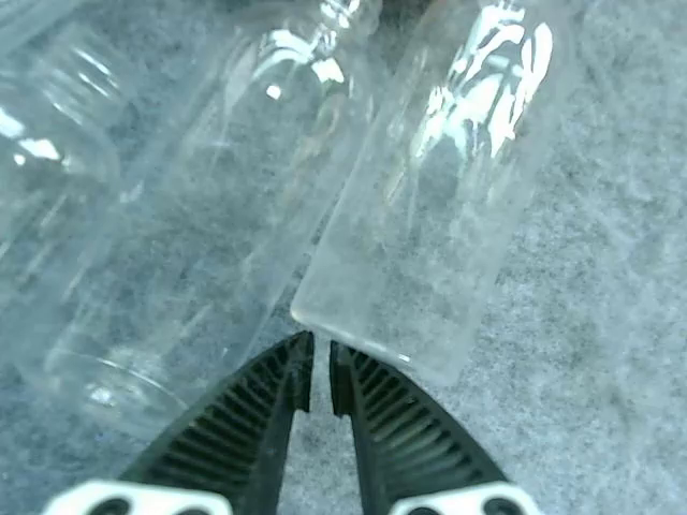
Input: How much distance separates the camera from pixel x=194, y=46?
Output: 13.0cm
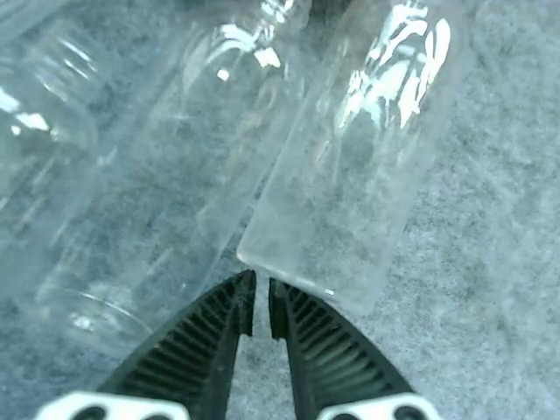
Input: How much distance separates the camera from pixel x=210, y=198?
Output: 12.9cm
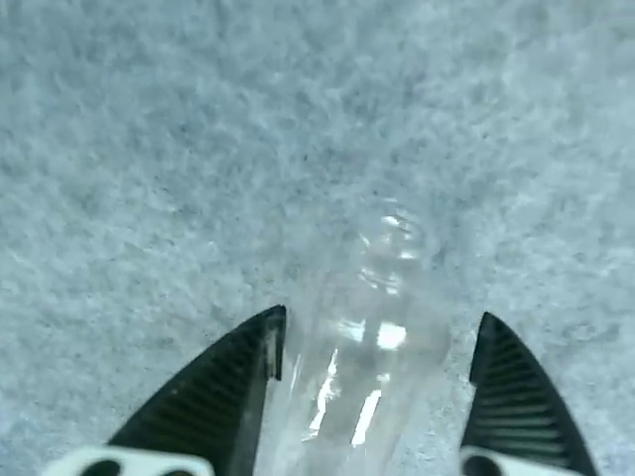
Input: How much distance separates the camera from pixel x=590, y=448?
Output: 15.3cm
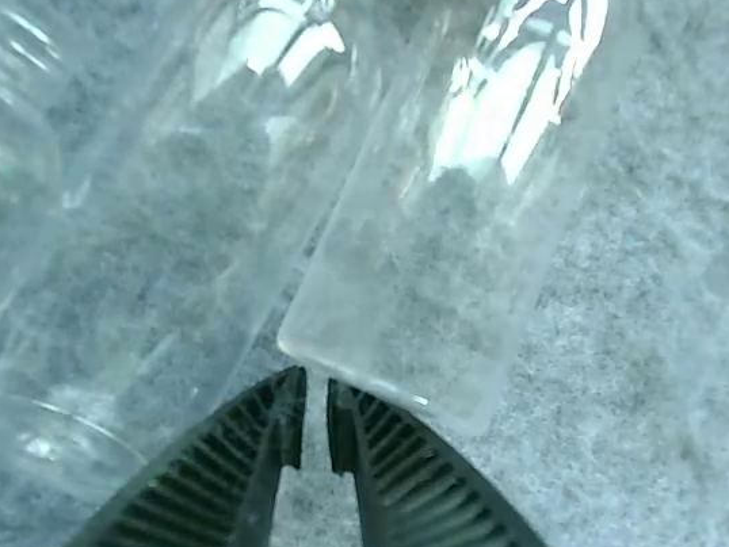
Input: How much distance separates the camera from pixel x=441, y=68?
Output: 14.0cm
